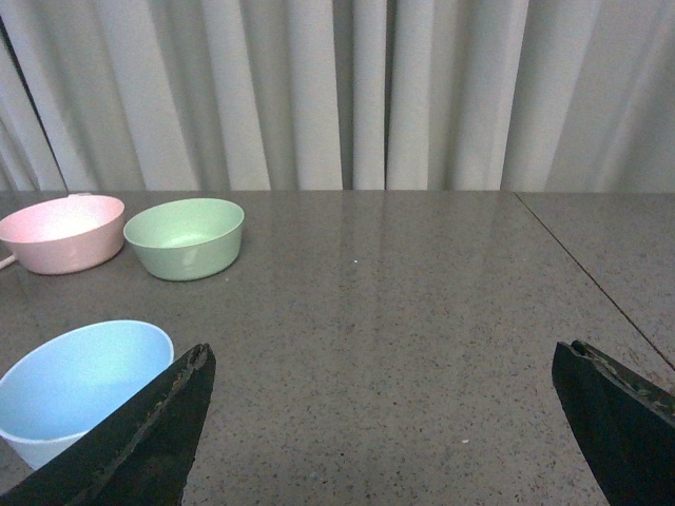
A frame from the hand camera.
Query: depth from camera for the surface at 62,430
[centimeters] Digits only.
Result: 22.9
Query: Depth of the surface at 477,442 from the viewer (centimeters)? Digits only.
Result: 25.5
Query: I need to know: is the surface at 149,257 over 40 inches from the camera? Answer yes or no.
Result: no
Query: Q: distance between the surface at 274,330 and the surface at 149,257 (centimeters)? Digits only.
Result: 14.6
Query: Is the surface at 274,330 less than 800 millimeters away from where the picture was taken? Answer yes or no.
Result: yes
